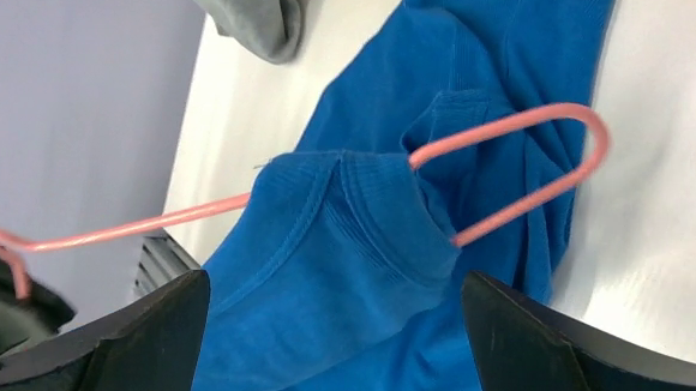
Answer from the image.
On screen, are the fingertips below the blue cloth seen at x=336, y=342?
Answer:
no
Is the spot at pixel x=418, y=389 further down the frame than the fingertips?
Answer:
yes
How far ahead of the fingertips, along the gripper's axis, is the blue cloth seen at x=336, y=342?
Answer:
0.022 m
